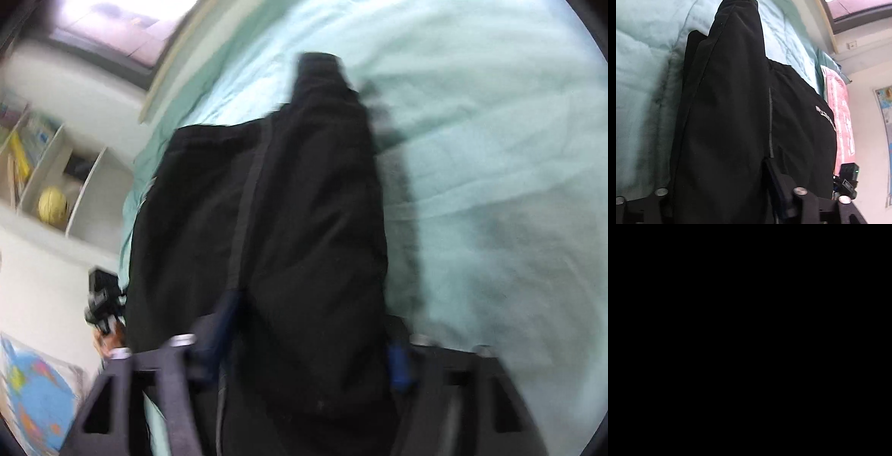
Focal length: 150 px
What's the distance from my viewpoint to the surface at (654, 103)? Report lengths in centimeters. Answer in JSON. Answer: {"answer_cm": 9.9}
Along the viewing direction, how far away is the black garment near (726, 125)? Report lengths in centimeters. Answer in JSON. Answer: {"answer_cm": 9.3}
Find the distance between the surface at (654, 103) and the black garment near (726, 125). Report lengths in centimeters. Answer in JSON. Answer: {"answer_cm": 6.0}
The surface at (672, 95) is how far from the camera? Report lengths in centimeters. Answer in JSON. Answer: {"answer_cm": 11.4}
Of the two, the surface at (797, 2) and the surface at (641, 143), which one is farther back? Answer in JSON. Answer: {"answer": "surface at (797, 2)"}
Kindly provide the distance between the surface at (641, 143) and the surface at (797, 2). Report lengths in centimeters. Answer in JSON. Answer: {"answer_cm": 82.0}
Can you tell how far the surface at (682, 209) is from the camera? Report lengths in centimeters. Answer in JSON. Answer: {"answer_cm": 6.0}
